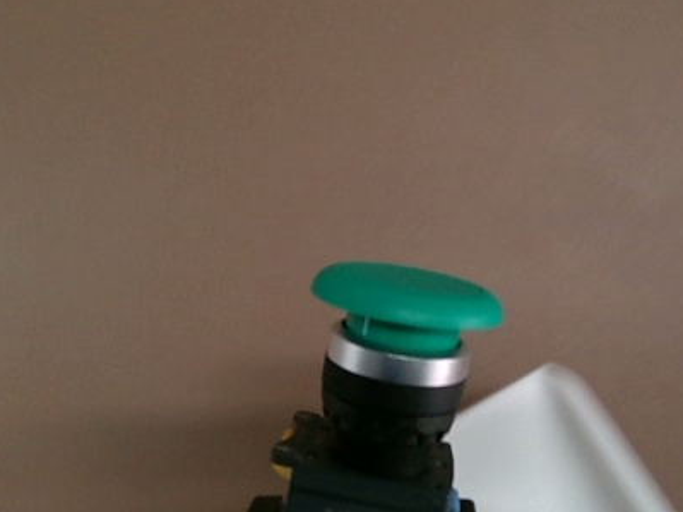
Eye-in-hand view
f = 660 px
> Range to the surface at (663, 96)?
30.7 centimeters
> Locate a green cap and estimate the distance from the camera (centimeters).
(408, 302), 12.8 centimeters
